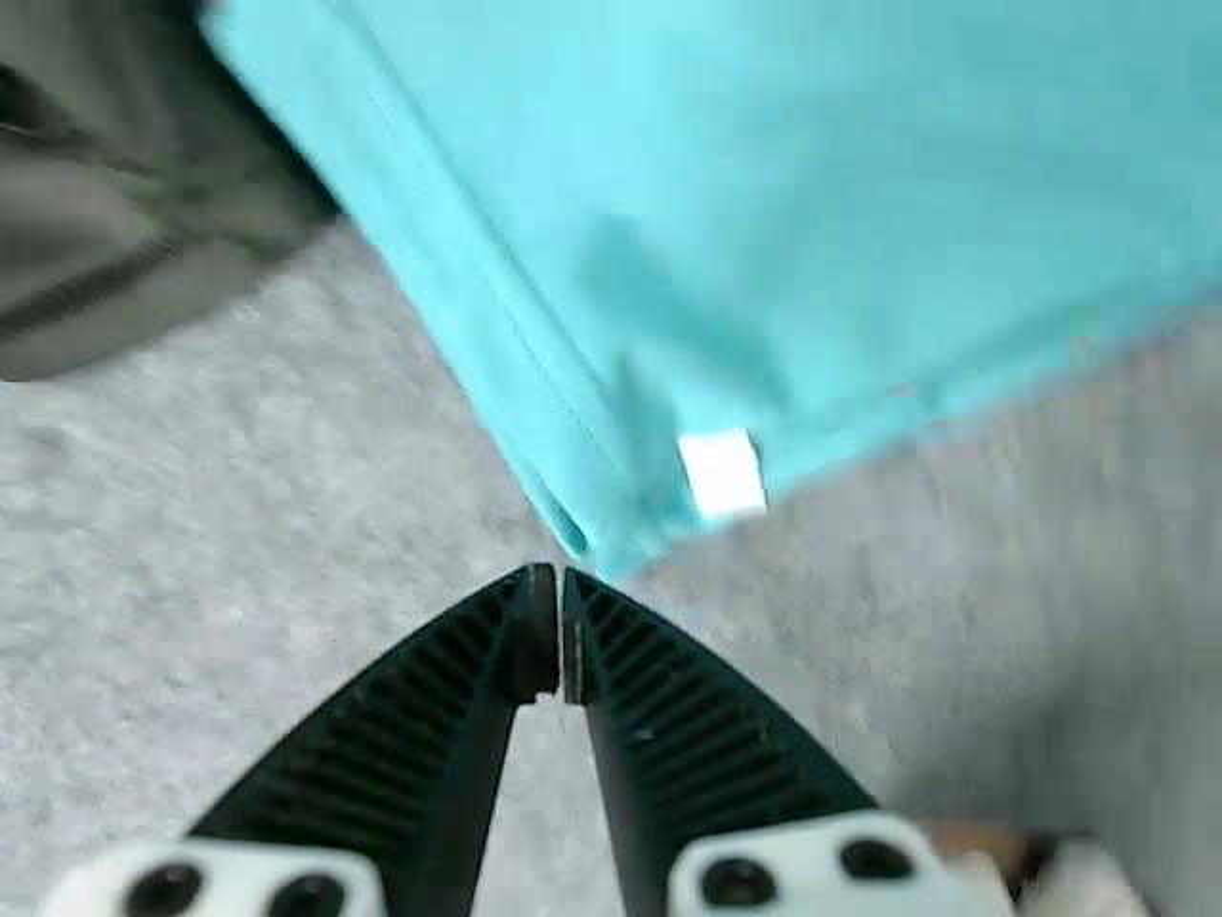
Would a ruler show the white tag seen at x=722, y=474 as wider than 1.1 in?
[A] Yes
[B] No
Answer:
B
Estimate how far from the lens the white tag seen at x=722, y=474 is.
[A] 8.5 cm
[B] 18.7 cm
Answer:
B
